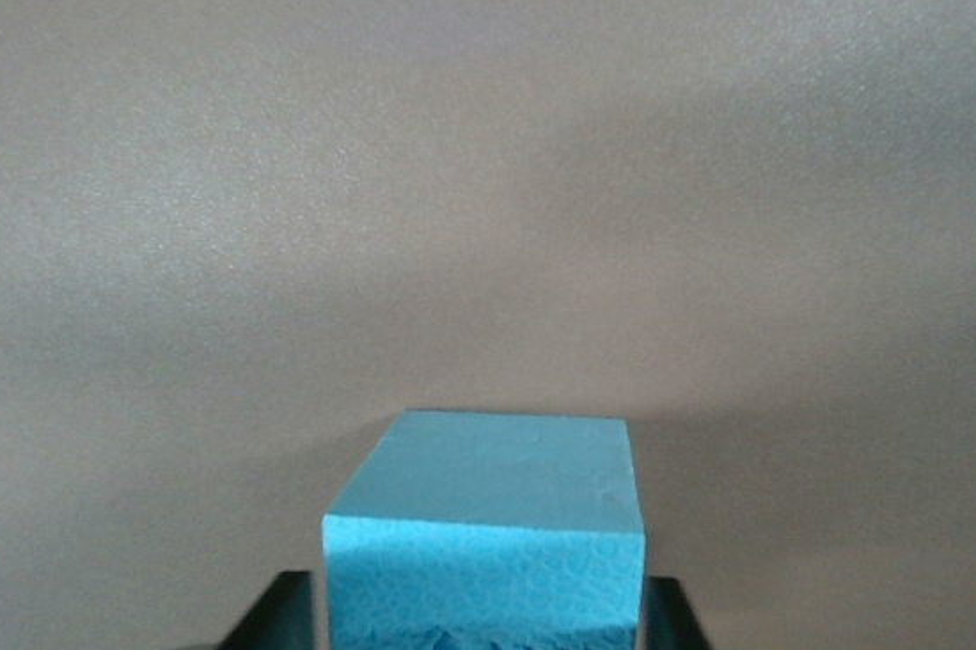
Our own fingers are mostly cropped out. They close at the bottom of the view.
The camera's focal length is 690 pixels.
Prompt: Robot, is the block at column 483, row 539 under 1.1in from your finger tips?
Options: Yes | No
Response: No

